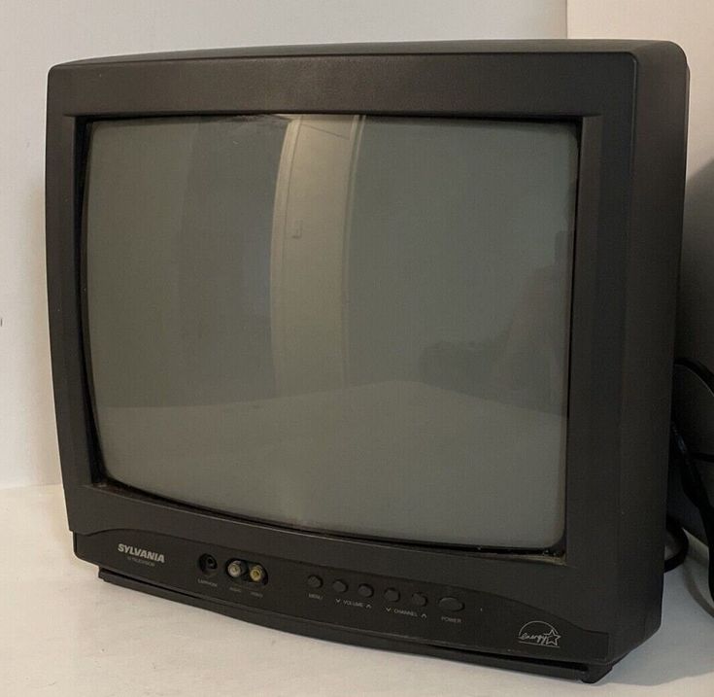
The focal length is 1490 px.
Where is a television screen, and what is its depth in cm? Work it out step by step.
Pixel: (337, 320)
Endpoints: (88, 254), (566, 382)
Size in pixels = √((566 - 88)² + (382 - 254)²) = 495 px
True size ≈ 27.4 cm
Depth = focal length · true size / size in pixels = 1490 · 27.4 / 495 = 82.5 cm
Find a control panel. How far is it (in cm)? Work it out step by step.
Pixel: (340, 597)
Endpoints: (76, 546), (604, 647)
Size in pixels = √((604 - 76)² + (647 - 546)²) = 538 px
True size ≈ 30.9 cm
Depth = focal length · true size / size in pixels = 1490 · 30.9 / 538 = 85.6 cm
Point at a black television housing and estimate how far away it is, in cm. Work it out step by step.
Pixel: (600, 352)
Endpoints: (353, 46), (489, 663)
Size in pixels = √((489 - 353)² + (663 - 46)²) = 632 px
True size ≈ 34.2 cm
Depth = focal length · true size / size in pixels = 1490 · 34.2 / 632 = 80.6 cm
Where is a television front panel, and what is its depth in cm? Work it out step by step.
Pixel: (373, 338)
Endpoints: (48, 149), (660, 499)
Size in pixels = √((660 - 48)² + (499 - 149)²) = 705 px
True size ≈ 38.8 cm
Depth = focal length · true size / size in pixels = 1490 · 38.8 / 705 = 82.0 cm
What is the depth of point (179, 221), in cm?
85.4
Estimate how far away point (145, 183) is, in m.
0.86
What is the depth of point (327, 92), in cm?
79.8
